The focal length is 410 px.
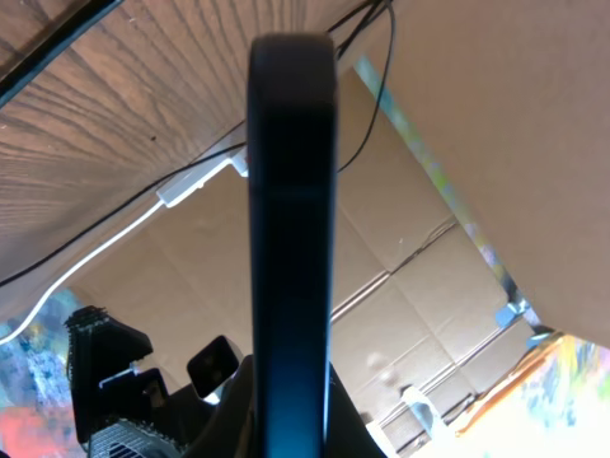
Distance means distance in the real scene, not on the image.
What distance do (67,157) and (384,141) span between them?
0.841m

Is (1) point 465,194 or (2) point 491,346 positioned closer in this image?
(1) point 465,194

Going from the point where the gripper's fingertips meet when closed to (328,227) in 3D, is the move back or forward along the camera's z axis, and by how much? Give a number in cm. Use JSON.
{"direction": "back", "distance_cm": 4.4}

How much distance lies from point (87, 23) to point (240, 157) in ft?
1.332

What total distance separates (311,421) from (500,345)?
116.2cm

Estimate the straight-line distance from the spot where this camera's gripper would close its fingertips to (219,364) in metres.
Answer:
0.256

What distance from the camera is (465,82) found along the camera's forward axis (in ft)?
2.145

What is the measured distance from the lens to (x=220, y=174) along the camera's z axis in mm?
936

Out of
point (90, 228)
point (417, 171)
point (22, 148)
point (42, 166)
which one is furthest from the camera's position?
point (417, 171)

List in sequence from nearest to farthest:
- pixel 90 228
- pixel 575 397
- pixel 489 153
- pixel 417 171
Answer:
pixel 90 228
pixel 489 153
pixel 417 171
pixel 575 397

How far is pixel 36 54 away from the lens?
0.364 ft

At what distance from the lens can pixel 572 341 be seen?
3.617 ft

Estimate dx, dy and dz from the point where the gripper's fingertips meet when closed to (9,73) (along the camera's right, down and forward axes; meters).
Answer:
(-0.079, -0.077, 0.017)

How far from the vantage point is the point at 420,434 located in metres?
1.075

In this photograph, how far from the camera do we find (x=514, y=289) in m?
1.062

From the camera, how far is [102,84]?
6.20 inches

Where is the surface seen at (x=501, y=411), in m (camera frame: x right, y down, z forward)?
(0.519, 0.483, 1.099)

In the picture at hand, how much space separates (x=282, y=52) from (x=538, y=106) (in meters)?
0.611

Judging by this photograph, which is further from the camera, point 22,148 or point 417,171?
point 417,171

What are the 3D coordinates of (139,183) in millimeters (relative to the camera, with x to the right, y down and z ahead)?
(-160, -44, 394)

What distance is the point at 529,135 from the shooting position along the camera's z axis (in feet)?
2.000

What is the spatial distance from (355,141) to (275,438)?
93.3 cm

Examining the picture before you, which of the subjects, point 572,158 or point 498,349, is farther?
point 498,349

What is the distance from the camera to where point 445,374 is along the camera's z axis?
1063 millimetres

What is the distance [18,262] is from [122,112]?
0.211m

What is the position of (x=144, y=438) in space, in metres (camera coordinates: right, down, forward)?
(-0.098, 0.127, 0.246)

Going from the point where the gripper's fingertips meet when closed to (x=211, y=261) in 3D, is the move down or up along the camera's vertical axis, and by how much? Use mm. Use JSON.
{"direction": "down", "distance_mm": 41}
